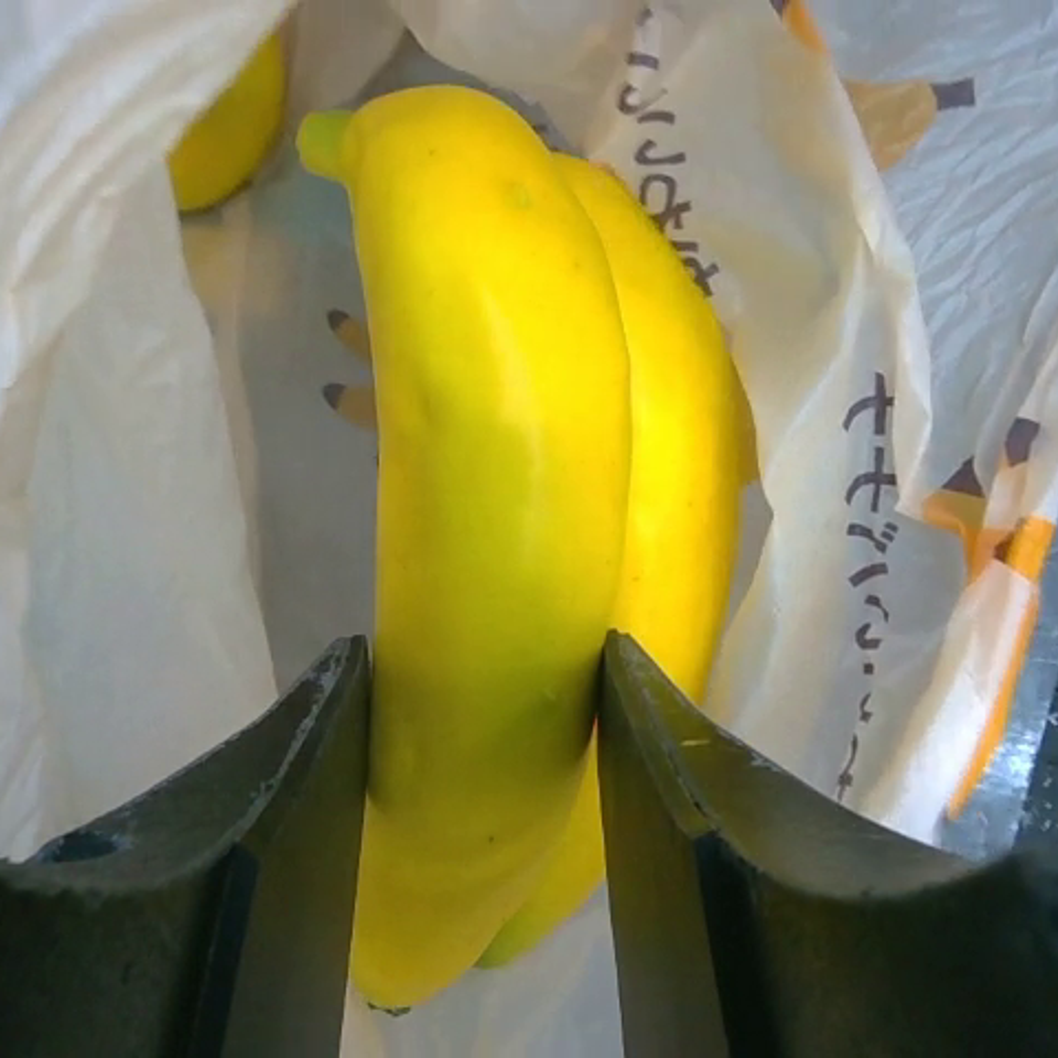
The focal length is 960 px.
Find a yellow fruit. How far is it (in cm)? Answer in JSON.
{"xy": [492, 303], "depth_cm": 11.9}
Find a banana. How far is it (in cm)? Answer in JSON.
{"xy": [693, 446], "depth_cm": 15.7}
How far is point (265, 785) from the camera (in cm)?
8.7
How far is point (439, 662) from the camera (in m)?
0.129
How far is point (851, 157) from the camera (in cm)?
15.7
